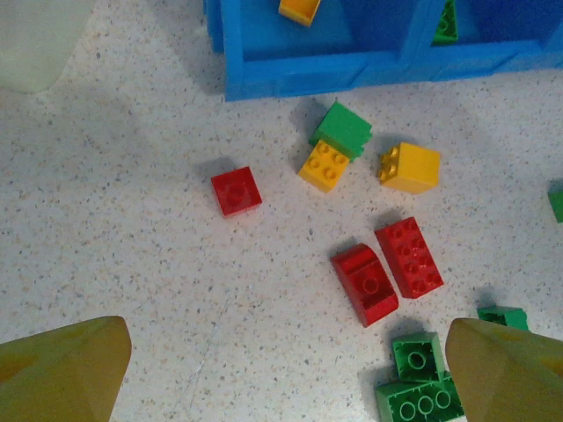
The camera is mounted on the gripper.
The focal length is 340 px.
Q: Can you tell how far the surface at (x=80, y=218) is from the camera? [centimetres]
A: Around 26.0 centimetres
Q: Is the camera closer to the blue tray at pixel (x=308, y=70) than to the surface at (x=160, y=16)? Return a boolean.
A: True
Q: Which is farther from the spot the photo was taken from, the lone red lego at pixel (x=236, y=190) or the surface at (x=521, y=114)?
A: The surface at (x=521, y=114)
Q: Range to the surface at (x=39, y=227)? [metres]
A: Around 0.253 metres
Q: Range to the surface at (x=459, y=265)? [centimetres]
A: Around 31.7 centimetres
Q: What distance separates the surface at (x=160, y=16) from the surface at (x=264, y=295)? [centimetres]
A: Around 26.2 centimetres
